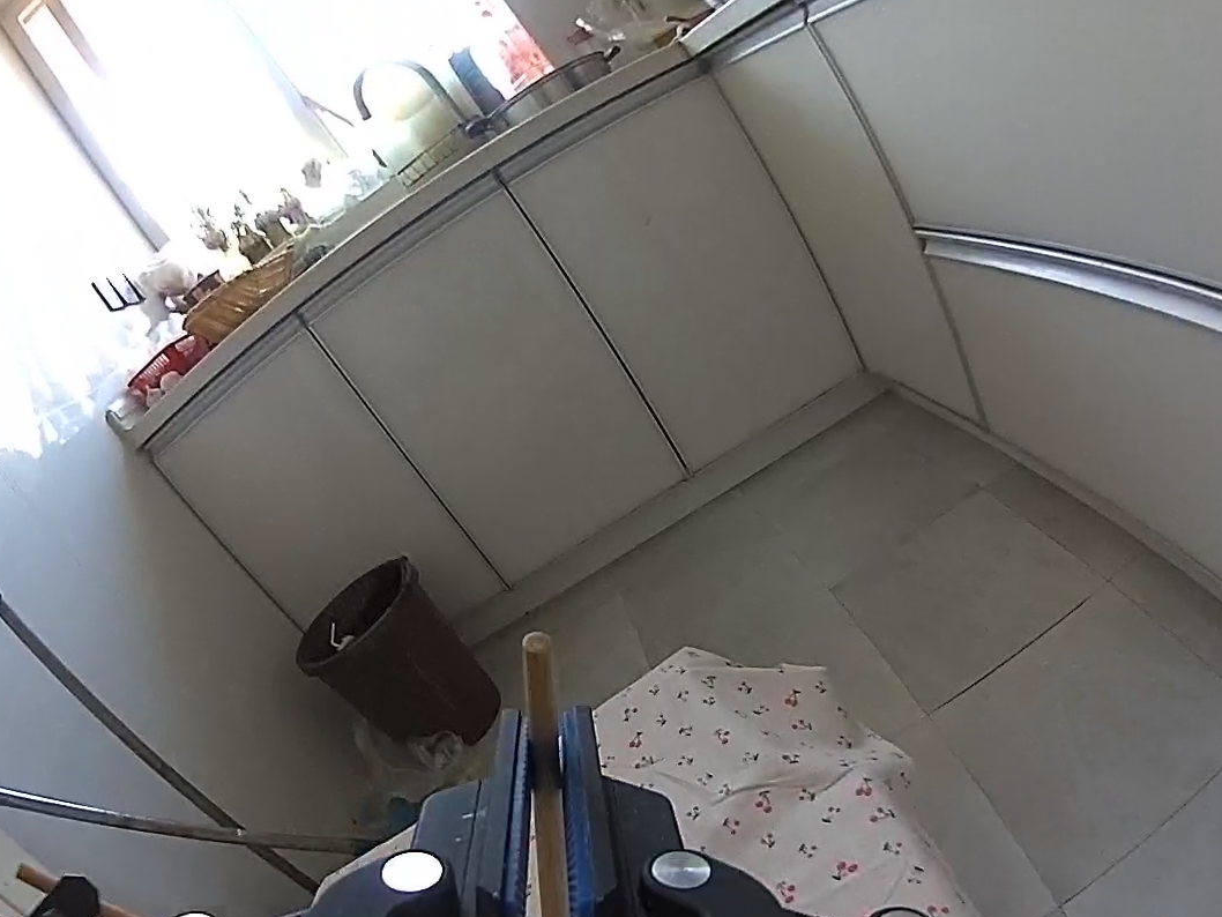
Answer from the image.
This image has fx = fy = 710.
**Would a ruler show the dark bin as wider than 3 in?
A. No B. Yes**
B

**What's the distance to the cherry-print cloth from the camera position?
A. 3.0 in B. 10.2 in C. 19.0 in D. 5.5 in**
C

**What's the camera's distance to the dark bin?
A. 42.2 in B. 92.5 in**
A

